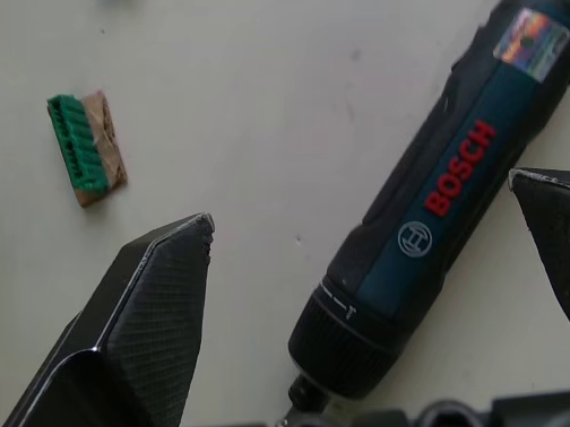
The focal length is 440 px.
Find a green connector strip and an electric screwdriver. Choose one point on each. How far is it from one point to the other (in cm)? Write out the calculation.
Green connector strip: pixel (87, 175), depth ~ 18.7 cm
Electric screwdriver: pixel (381, 282), depth ~ 14.5 cm
Offset across the image ~ 12.5 cm
Depth offset = 18.7 - 14.5 = 4.2 cm
Straight-line distance = sqrt(offset across the image**2 + depth offset**2) = sqrt(12.5**2 + 4.2**2) = 13.2 cm
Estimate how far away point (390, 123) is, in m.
0.183
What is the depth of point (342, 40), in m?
0.191
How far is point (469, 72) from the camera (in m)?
0.151
